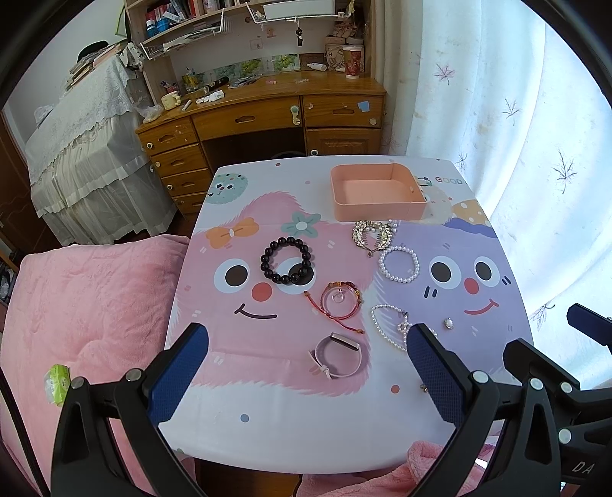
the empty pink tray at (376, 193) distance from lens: 48 centimetres
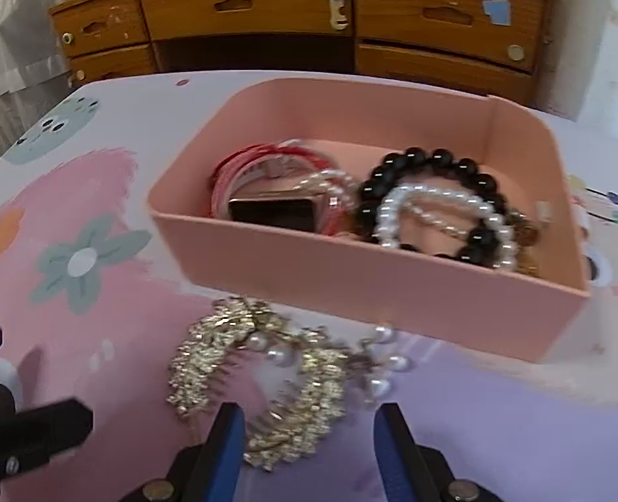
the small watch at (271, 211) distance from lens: 19 centimetres
